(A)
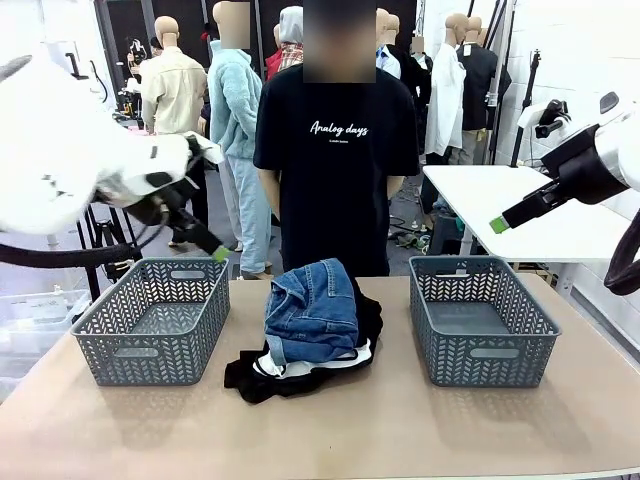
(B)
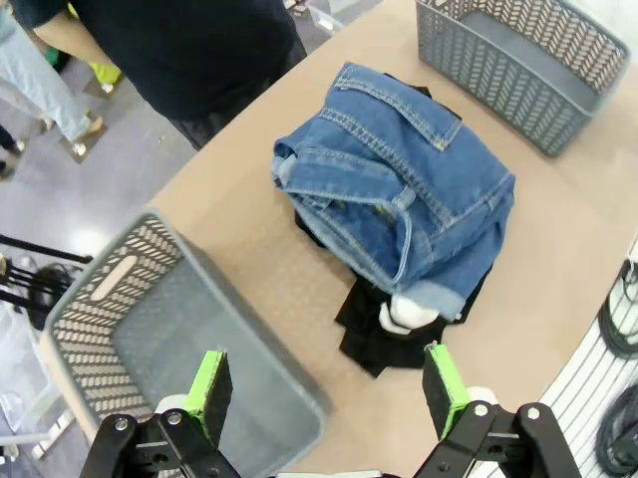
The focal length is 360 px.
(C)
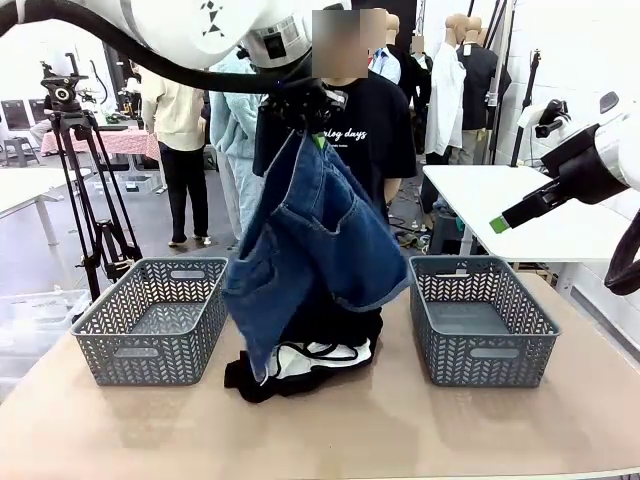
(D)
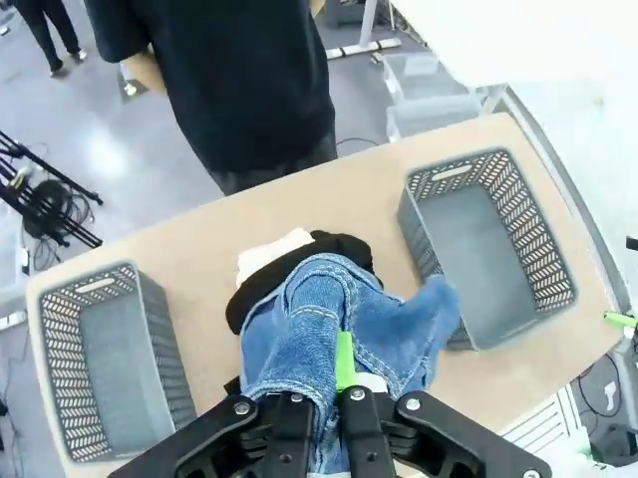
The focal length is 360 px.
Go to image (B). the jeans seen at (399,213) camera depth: 0.30 meters.
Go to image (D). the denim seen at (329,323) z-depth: 0.13 meters.
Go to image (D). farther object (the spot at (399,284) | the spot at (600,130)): The spot at (600,130).
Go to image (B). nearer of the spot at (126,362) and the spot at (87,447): The spot at (126,362).
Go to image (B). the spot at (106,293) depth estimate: 0.42 meters.
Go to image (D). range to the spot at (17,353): 1.36 meters.
